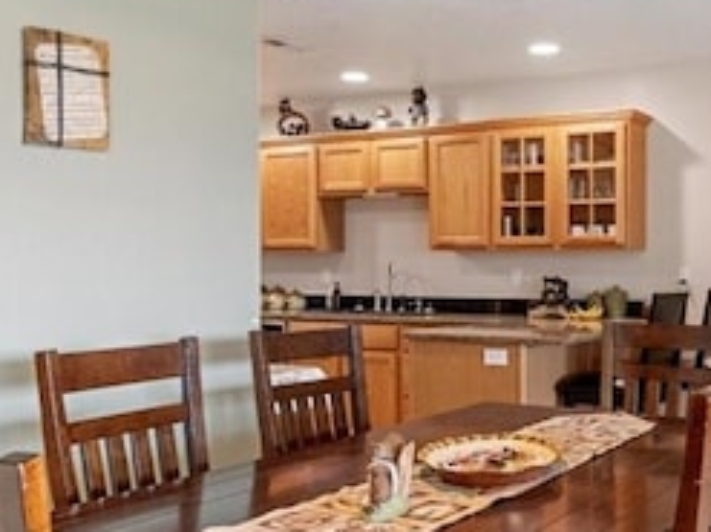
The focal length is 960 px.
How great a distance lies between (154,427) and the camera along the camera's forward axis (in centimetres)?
223

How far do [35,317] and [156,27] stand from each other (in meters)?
0.96

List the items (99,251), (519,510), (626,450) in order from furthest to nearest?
1. (99,251)
2. (626,450)
3. (519,510)

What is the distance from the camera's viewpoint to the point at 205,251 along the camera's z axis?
317cm

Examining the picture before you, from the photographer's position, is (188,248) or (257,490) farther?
(188,248)

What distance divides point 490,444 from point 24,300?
1.28 metres

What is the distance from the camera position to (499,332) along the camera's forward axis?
509 centimetres

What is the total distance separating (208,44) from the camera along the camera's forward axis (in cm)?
319

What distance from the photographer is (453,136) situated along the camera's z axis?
594 cm

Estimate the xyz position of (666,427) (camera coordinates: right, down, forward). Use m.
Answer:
(0.85, 0.44, 2.53)

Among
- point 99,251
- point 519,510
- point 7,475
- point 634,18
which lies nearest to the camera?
point 7,475

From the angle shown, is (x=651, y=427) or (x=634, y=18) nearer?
(x=651, y=427)

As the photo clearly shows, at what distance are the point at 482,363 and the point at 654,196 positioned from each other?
153 cm

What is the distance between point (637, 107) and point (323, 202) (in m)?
2.20

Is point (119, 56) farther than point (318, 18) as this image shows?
No

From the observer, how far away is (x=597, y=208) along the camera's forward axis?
5.48 m

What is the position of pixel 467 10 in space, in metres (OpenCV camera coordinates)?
(0.52, -1.16, 4.40)

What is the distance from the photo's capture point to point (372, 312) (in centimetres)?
656

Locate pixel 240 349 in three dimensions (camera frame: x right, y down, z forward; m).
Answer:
(-0.37, 0.28, 3.27)

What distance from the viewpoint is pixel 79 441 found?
6.67 ft

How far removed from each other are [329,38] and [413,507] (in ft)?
12.0

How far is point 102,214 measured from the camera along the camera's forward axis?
2846mm

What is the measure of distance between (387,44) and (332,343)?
9.23 feet
